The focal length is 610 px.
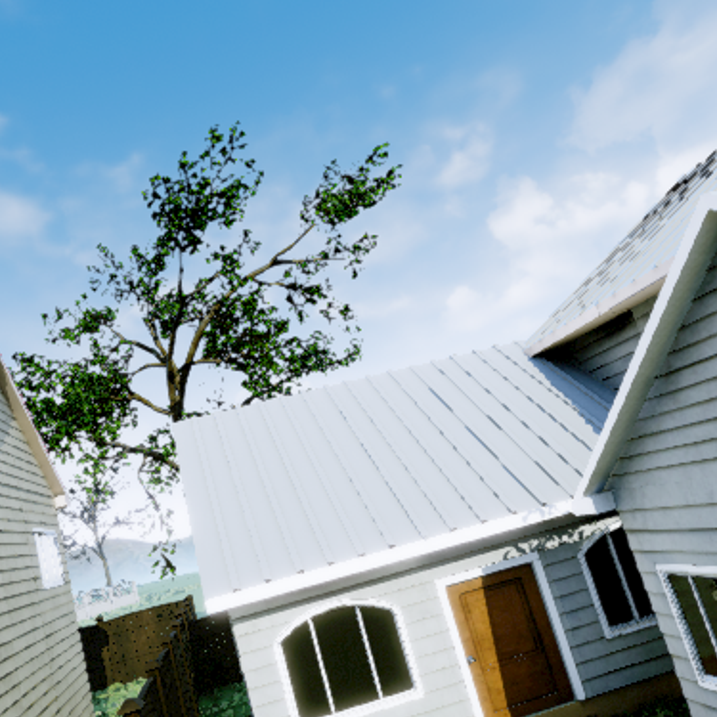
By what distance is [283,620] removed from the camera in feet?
28.6

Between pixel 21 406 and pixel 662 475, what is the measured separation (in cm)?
1286

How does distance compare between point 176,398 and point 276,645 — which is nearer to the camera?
point 276,645

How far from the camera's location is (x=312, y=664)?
8696 millimetres

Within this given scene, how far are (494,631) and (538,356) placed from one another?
242 inches

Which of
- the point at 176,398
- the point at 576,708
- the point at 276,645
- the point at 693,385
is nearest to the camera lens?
the point at 693,385

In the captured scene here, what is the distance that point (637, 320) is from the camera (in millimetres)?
11541

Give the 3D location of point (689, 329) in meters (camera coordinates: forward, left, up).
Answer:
(6.56, -3.18, 0.23)

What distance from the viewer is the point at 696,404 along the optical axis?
6648 mm

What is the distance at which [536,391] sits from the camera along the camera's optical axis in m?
12.6

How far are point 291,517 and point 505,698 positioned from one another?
4.18 meters

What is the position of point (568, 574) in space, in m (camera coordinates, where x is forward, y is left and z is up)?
(9.92, -3.24, -3.45)

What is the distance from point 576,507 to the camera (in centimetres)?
836

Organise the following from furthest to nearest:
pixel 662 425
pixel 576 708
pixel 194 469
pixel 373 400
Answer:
pixel 373 400 > pixel 194 469 > pixel 576 708 > pixel 662 425

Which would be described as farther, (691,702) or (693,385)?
(691,702)

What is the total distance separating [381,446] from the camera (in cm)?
1115

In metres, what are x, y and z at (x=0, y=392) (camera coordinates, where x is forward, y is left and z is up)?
(12.94, 8.17, -0.80)

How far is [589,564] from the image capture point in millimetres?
10110

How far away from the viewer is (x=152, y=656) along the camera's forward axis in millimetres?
21238

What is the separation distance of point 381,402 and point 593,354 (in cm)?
421

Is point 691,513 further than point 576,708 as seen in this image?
No

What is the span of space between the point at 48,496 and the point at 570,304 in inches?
524

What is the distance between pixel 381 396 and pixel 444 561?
157 inches
